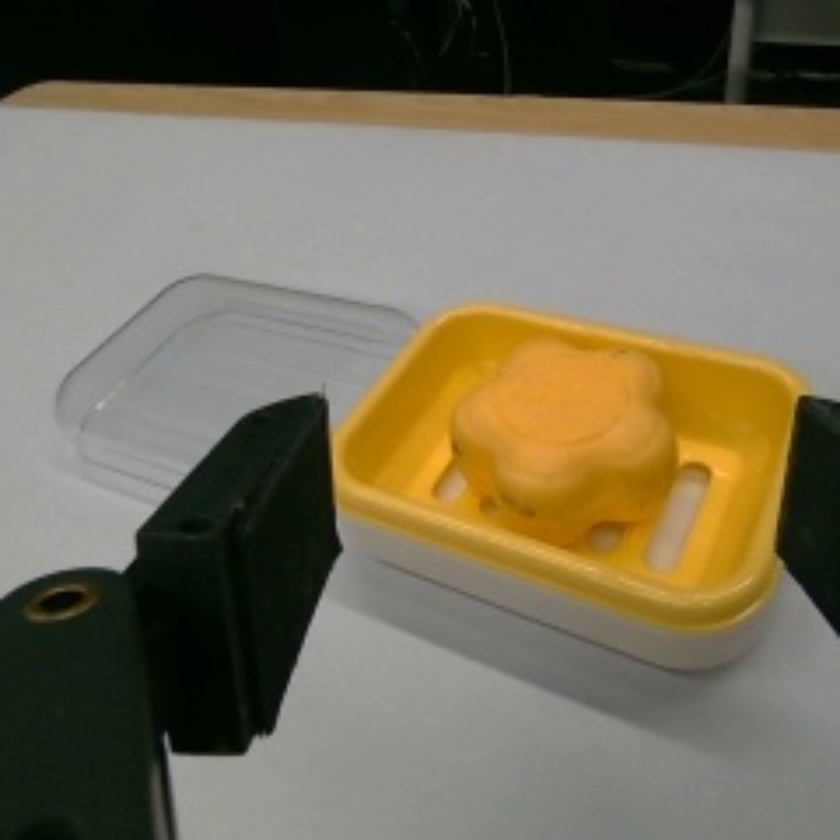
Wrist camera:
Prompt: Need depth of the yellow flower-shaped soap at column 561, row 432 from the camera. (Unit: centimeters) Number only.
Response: 20.2

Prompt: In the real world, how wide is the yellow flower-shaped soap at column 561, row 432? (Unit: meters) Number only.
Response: 0.057

